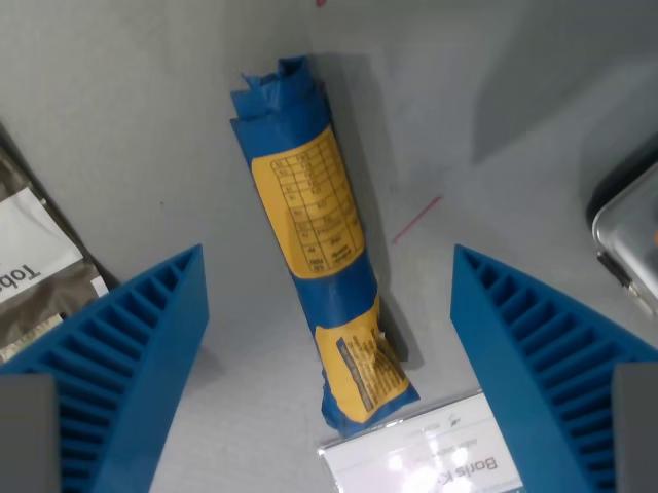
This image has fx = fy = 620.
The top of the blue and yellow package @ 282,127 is 1.3 inches above the table.
